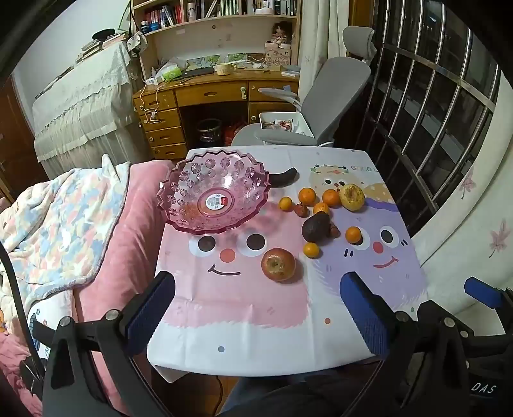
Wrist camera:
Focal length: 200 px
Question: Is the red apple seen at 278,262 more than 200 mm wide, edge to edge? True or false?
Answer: false

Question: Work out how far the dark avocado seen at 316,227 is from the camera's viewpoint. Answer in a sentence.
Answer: The dark avocado seen at 316,227 sits about 407 mm away.

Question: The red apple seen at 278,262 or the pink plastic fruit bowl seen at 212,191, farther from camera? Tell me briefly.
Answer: Farther: the pink plastic fruit bowl

